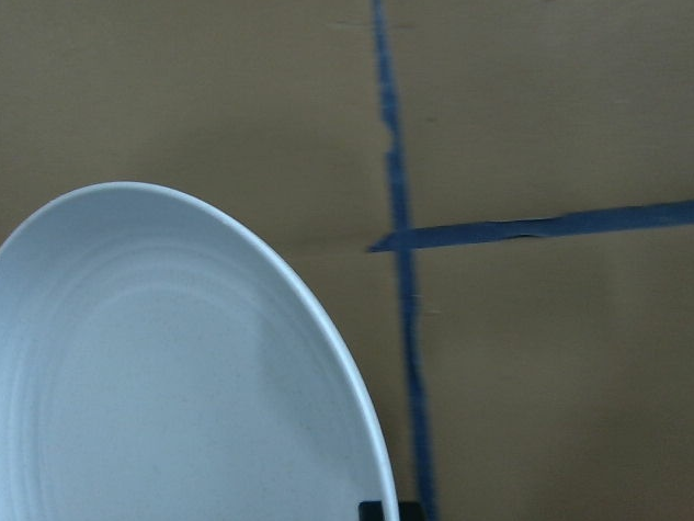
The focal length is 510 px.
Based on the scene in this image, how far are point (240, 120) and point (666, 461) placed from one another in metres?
0.273

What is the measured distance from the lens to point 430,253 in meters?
0.254

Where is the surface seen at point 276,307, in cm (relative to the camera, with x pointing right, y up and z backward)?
(-2.4, -1.6, -17.3)

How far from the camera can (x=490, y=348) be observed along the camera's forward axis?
0.242m

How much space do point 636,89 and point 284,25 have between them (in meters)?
0.185

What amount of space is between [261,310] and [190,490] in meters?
0.078

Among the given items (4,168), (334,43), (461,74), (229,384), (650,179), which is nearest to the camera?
(229,384)

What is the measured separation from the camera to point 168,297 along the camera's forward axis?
7.75 inches

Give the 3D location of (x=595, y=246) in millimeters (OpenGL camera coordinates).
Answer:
(111, 6, -226)

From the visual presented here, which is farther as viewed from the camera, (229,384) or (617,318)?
(617,318)

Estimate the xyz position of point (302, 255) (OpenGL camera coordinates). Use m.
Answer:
(-0.025, 0.003, -0.281)

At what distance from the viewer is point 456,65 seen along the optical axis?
250mm

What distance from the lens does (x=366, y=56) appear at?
0.880 feet

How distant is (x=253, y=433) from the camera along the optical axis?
181 millimetres

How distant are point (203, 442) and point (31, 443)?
96mm

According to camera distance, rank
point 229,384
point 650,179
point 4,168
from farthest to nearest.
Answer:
point 4,168, point 650,179, point 229,384

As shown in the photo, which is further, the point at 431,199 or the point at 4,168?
the point at 4,168

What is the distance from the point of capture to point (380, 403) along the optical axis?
26.3cm

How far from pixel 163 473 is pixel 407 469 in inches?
4.72

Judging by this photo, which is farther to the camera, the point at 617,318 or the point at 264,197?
the point at 264,197

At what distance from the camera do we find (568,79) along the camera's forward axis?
23.2 cm

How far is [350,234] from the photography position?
270 mm

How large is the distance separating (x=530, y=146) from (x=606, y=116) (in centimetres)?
3.4
